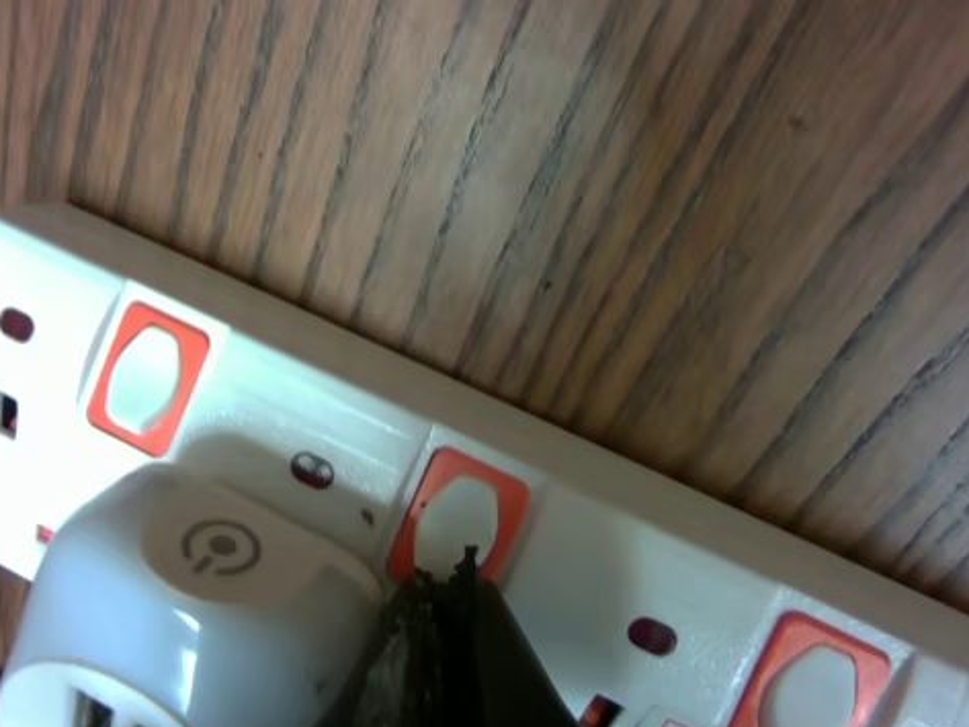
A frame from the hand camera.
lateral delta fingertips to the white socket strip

right by 4.8 cm

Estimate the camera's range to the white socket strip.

about 9.1 cm

